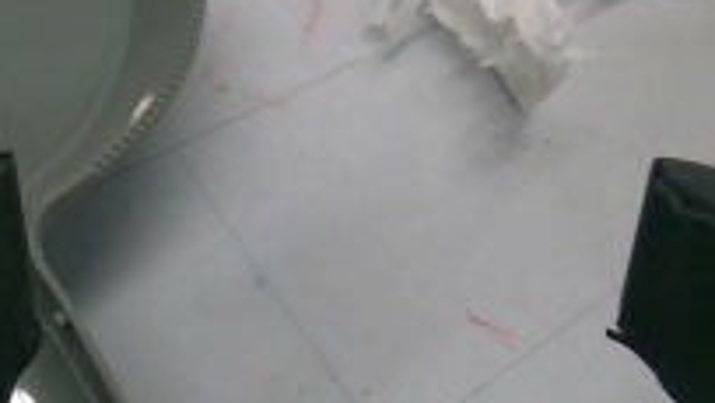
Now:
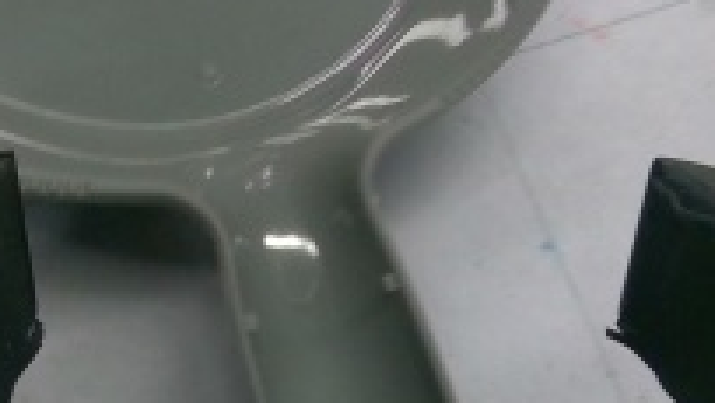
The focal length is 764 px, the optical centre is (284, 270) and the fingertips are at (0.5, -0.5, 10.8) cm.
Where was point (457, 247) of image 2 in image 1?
[180, 296]
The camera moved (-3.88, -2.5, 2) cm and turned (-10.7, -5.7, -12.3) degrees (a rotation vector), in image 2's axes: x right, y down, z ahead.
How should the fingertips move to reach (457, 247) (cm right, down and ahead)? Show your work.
Match in image 1: (180, 296)
Lens distortion: small
Corrected for the turn = (180, 296) rotated by (10.7, 5.7, 12.3) degrees = (268, 139)
Shift in x = 268 - 457 = -189 px
Pixels from centre = 268 - 284 = -16 px
Depth = (focal length × move right - pixels from centre × move ahead) / shift = (764 × (-3.88) - (-16) × 2) / (-189) = (-2964.32 - (-32)) / (-189) = -2932.32 / (-189) = 15.5 cm
Right of the camera = (x - centre x) × depth / focal length = (457 - 284) × 15.5 / 764 = 3.5 cm
Down from the camera = (y - centre y) × depth / focal length = (247 - 270) × 15.5 / 764 = -0.5 cm
From the fingertips = (right, down, depth) - fingertips = (3.5, -0.5, 15.5) - (0.5, -0.5, 10.8) = (3.0, 0.0, 4.7) cm
Is that point where the fingertips would close? no
